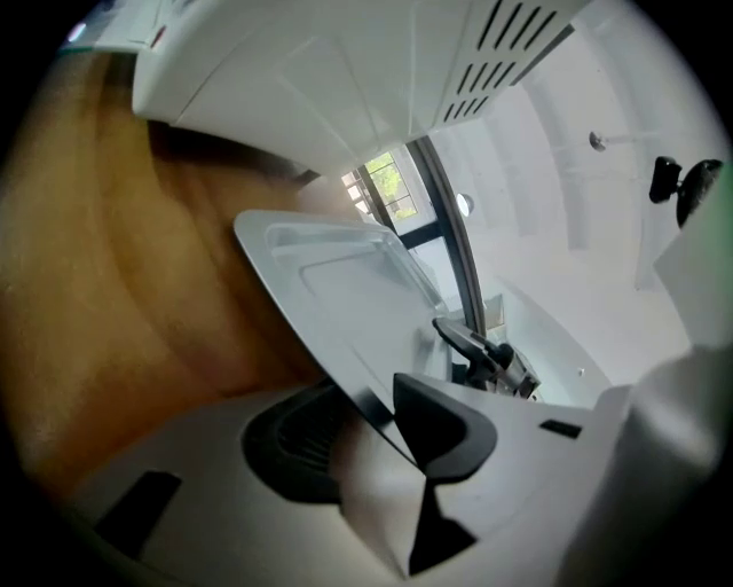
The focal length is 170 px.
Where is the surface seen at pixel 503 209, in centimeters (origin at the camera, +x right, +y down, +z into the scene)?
(351.7, -217.6, 354.3)

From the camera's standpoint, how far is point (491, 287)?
10.584 feet

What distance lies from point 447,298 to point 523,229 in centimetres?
274.3

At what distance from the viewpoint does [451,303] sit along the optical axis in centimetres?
343.7

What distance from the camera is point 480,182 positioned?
3.849 m

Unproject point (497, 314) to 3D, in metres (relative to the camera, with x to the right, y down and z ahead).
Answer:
(3.173, 0.535, 3.627)

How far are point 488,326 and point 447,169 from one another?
17.436ft

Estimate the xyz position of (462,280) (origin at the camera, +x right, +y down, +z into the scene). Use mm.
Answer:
(360, -48, 611)

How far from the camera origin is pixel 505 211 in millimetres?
3514

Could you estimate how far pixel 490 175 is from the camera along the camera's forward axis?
130.62 inches

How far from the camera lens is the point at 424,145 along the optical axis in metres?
0.426

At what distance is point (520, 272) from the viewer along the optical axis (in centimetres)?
247.5

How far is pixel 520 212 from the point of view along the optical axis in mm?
3030

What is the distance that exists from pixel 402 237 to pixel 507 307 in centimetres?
403.6

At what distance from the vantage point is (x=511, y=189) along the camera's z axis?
2.943 m
